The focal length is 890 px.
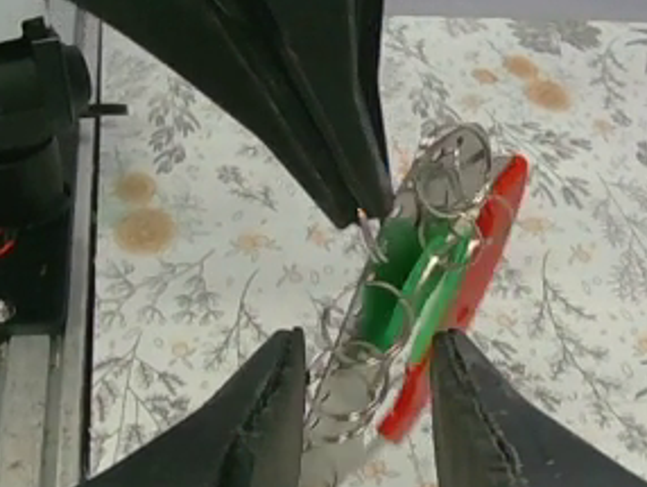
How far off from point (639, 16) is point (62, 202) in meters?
0.63

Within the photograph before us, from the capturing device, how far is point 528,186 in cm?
64.8

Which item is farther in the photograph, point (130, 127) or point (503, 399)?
point (130, 127)

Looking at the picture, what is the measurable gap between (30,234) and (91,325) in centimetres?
7.1

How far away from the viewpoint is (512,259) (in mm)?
598

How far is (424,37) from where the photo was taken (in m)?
0.76

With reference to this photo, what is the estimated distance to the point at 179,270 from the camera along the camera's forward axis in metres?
0.56

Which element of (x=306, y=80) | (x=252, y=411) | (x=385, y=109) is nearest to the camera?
(x=252, y=411)

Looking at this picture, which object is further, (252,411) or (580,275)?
(580,275)

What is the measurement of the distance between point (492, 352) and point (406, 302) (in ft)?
1.18

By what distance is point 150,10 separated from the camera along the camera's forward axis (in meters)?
0.14

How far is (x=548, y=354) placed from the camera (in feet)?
1.79

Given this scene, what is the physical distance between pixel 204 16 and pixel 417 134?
536mm

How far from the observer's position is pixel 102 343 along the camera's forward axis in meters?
0.52

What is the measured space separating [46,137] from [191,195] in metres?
0.13

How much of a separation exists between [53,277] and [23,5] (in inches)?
6.43

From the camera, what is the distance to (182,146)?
63.8 centimetres

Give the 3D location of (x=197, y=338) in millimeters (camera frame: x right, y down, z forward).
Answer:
(-73, 56, 527)

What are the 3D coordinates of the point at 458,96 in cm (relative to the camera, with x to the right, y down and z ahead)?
(10.9, -11.9, 71.1)

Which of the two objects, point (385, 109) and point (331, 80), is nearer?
point (331, 80)

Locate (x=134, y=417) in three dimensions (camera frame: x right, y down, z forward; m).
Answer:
(-0.102, 0.095, 0.488)

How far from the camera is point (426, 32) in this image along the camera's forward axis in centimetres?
76.6

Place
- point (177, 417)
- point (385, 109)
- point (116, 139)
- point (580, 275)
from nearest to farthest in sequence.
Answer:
1. point (177, 417)
2. point (580, 275)
3. point (116, 139)
4. point (385, 109)
